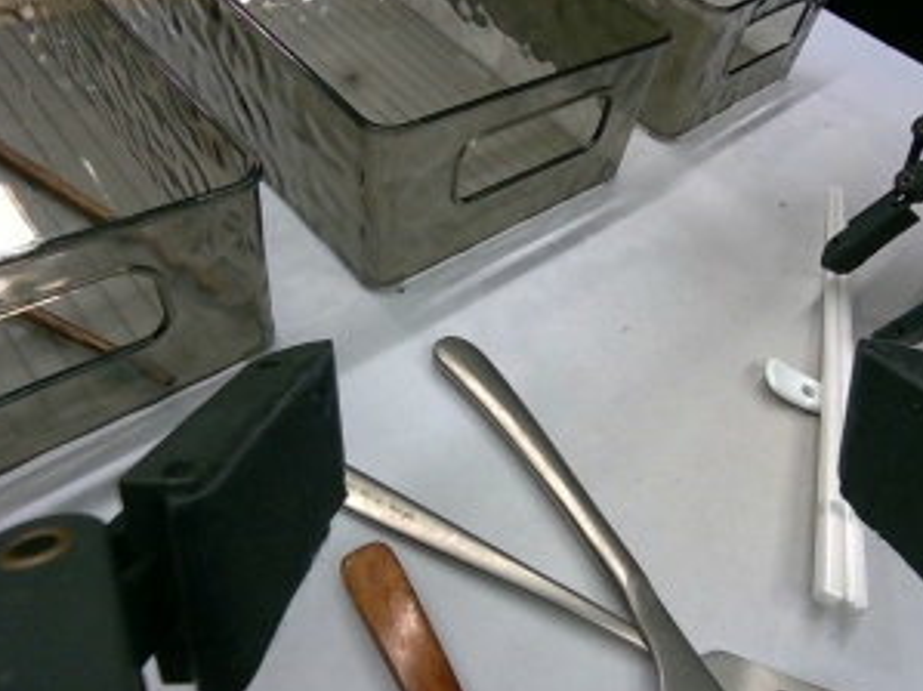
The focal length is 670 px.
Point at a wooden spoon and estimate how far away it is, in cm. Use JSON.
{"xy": [378, 584], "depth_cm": 18.8}
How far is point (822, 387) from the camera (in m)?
0.276
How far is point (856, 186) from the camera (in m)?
0.382
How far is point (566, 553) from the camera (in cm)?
21.2
